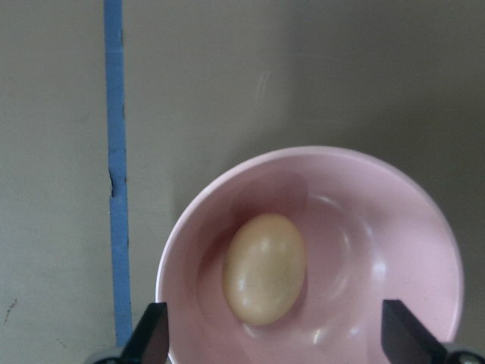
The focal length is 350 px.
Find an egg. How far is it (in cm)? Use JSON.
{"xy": [265, 262], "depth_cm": 17.4}
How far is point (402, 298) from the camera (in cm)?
17.7
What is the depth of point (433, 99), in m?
0.196
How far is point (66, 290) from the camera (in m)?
0.209
